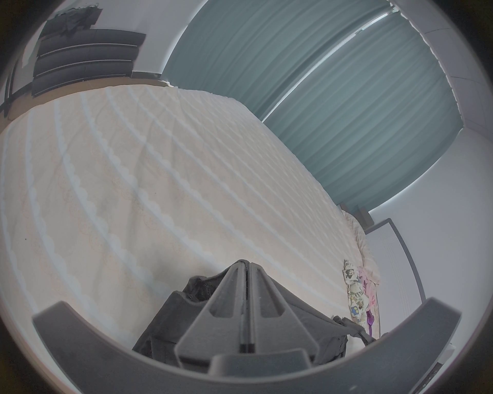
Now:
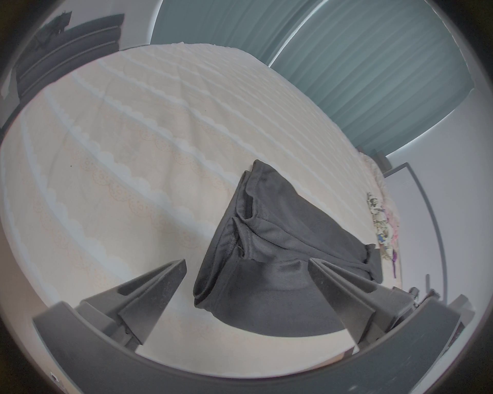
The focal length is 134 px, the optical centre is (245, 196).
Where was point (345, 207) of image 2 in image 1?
[311, 294]
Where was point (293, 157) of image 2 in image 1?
[253, 247]
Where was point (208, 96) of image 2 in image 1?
[169, 169]
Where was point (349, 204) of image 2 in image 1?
[318, 286]
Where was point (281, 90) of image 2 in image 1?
[265, 151]
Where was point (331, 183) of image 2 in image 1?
[299, 267]
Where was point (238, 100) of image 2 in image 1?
[205, 174]
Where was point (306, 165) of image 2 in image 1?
[268, 254]
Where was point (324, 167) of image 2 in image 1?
[293, 249]
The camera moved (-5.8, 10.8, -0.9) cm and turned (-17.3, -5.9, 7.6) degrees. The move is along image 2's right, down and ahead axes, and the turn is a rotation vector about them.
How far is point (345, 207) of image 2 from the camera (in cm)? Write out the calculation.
In image 1: (311, 294)
Lens distortion: too large to triangulate
Depth by eye ≈ 33.7 cm
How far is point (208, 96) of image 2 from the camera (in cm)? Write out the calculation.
In image 1: (169, 169)
Lens distortion: too large to triangulate
Depth by eye ≈ 23.6 cm
